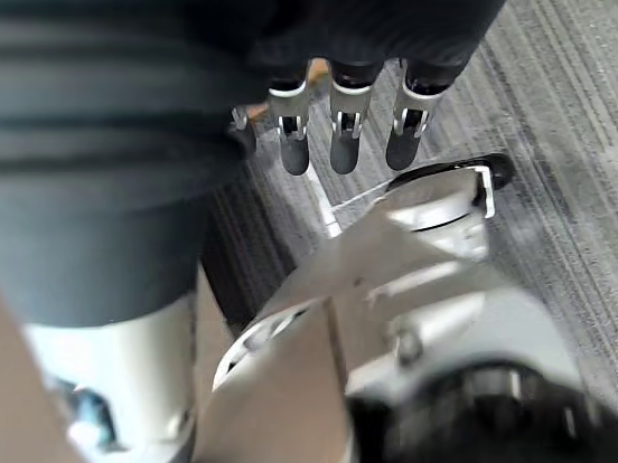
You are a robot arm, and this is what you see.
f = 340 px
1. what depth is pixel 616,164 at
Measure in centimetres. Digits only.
53.0
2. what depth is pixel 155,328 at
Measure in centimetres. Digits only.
6.2
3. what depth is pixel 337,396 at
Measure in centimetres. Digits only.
9.4
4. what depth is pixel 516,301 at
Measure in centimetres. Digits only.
10.9
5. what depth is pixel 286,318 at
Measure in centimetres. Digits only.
13.5
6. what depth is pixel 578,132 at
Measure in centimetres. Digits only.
54.2
